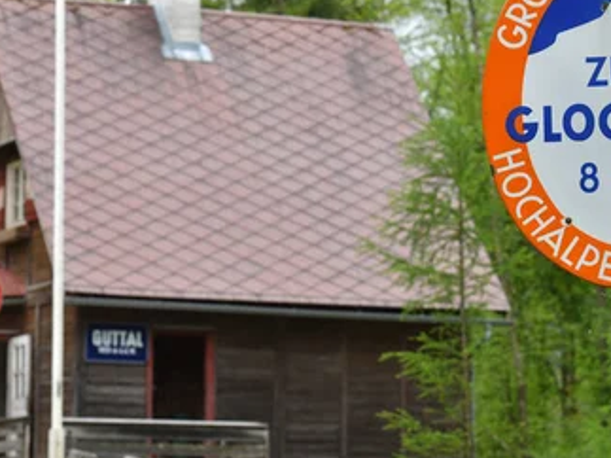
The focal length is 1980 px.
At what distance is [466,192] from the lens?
2343 centimetres

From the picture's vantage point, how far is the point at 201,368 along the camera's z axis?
121 feet

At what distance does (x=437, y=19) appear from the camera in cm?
4252

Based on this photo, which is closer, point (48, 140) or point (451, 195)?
point (451, 195)

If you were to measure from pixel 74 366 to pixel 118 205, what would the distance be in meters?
2.81

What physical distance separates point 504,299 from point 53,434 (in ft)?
24.8

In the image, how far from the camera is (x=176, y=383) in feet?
118

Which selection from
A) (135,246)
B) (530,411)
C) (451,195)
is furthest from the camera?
(530,411)

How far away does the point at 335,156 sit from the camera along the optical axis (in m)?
33.4

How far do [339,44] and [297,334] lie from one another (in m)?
6.77

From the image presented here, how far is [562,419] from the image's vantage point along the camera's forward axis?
3516 cm

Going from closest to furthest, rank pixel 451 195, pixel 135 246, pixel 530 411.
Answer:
1. pixel 451 195
2. pixel 135 246
3. pixel 530 411

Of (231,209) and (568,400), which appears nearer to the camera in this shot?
(231,209)

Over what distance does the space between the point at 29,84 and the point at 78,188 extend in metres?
2.29

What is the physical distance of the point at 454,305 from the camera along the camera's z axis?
24934mm

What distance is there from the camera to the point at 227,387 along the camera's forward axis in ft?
100

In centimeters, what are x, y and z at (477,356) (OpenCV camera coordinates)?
(224, 166, 2567)

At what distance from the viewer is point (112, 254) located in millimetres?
29960

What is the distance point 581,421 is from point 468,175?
10000 millimetres

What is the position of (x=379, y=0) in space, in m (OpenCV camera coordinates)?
(1.85, -5.71, 49.48)

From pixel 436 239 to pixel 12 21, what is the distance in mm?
11896

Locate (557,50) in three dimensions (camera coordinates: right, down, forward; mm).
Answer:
(857, -609, 6712)
